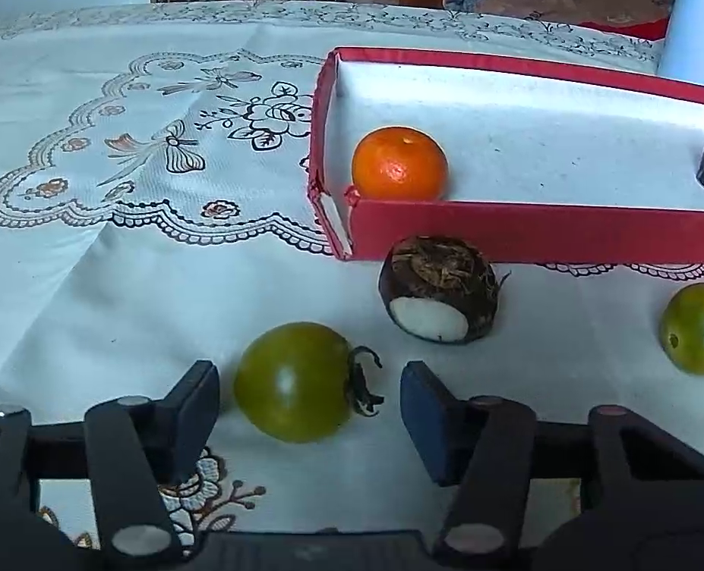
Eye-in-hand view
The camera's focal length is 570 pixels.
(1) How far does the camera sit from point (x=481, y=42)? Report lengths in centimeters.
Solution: Approximately 53.4 centimeters.
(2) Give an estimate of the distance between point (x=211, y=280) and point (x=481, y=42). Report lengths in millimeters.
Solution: 441 millimeters or so.
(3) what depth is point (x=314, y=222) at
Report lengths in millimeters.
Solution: 255 millimeters.
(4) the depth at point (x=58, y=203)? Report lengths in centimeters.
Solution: Looks like 25.8 centimeters.
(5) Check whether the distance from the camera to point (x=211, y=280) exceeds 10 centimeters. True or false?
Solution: true
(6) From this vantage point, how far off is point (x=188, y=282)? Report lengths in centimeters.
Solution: Depth: 21.7 centimeters.
